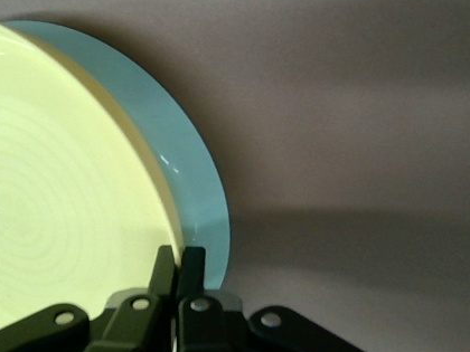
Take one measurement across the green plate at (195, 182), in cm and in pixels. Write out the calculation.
True size ≈ 11.5 cm
Edges: (63, 26), (230, 243)
Apparent size = √((230 − 63)² + (243 − 26)²) = 274 px
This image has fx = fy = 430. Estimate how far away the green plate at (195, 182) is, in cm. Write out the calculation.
Depth = focal length × true size ÷ apparent size = 430 × 11.5 ÷ 274 = 18.0 cm
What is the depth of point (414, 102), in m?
0.146
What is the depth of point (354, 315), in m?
0.181
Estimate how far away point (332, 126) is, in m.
0.158
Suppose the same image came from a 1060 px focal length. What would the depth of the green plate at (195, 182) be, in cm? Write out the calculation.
Depth = focal length × true size ÷ apparent size = 1060 × 11.5 ÷ 274 = 44.5 cm
